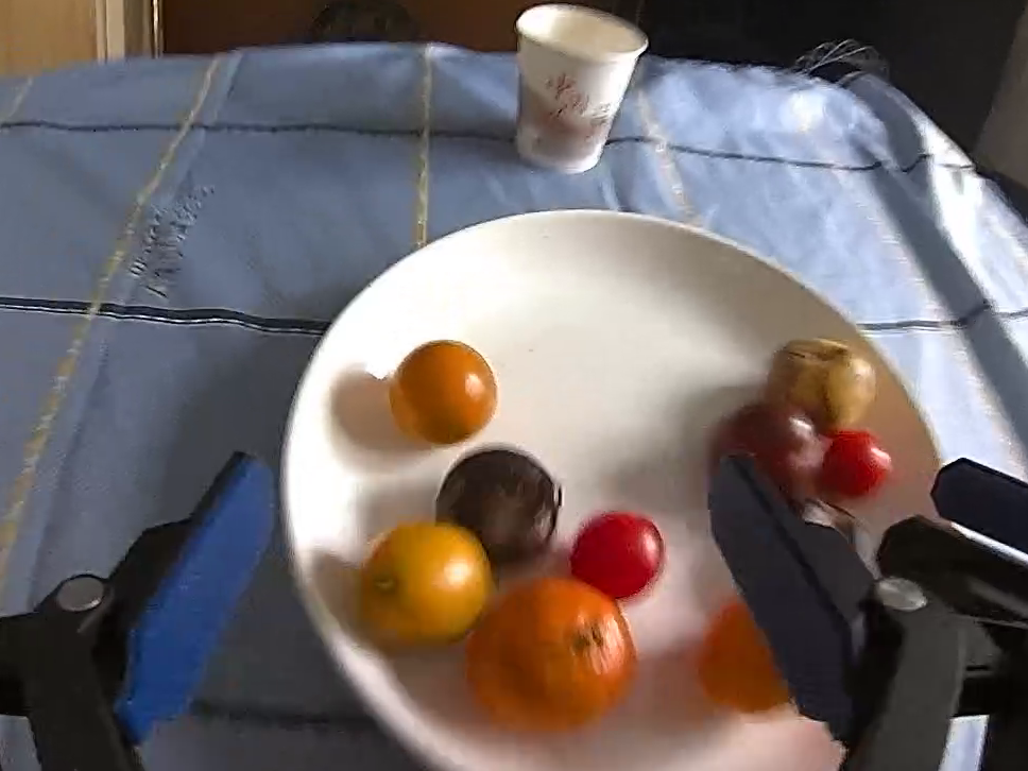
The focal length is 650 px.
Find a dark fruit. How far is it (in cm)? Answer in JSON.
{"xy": [501, 495], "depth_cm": 19.9}
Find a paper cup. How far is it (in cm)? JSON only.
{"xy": [579, 54], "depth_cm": 32.7}
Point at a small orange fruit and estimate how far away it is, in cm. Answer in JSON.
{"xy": [549, 658], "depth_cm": 14.9}
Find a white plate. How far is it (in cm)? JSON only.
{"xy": [619, 332], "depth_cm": 28.7}
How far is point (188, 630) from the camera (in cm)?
7.5
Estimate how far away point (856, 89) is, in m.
0.561
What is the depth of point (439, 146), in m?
0.393
